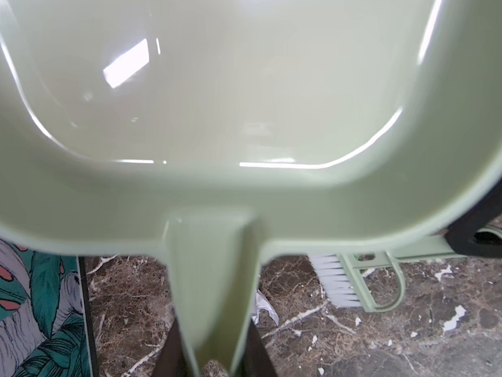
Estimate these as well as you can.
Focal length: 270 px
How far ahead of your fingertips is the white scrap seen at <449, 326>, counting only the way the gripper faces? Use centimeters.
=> 12.9 cm
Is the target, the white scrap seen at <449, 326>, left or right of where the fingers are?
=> Right
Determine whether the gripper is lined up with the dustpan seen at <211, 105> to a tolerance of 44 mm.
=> No
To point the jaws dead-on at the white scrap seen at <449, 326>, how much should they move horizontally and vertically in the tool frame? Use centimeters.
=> Right by 25.6 cm, then down by 18.0 cm
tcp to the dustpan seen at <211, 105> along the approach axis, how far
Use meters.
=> 0.009 m
